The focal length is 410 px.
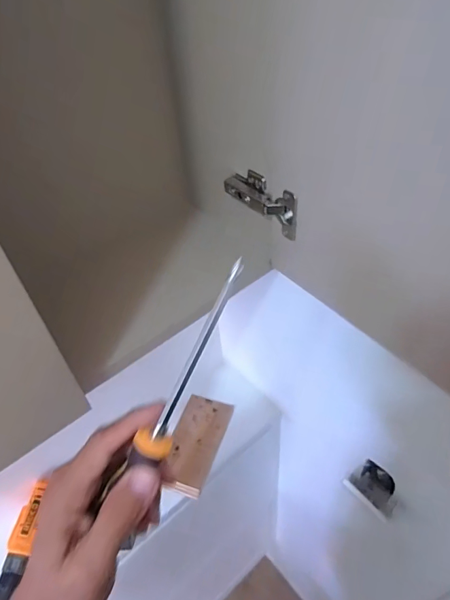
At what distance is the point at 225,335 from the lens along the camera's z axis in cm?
82.5

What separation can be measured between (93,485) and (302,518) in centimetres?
99.1

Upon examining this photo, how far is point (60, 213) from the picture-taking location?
0.460m

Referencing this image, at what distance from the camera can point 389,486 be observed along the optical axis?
67.8cm

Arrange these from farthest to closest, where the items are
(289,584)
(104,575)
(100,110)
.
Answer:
(289,584)
(100,110)
(104,575)

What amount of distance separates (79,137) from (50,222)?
10.0cm

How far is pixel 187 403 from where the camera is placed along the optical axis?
87.9cm

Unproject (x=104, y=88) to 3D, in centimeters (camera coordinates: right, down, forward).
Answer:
(-13.6, -23.8, 46.6)

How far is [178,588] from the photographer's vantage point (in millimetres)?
1066

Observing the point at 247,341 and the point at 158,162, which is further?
the point at 247,341

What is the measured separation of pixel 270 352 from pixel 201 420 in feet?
0.650

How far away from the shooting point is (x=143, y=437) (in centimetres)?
27.9

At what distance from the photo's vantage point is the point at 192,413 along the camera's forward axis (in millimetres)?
847

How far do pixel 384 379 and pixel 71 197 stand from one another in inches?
21.12

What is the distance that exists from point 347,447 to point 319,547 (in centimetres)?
46.0

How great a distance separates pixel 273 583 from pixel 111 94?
5.813 ft

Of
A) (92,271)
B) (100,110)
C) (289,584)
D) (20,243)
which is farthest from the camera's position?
(289,584)

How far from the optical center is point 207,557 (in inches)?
43.79

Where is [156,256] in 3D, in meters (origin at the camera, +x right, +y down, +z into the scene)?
(-0.099, -0.062, 0.597)

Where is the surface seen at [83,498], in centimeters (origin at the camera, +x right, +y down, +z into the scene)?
(-9.2, 13.0, 27.0)

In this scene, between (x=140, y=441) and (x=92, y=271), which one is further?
(x=92, y=271)

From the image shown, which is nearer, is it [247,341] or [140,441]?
[140,441]

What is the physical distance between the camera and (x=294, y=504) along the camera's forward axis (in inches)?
42.80
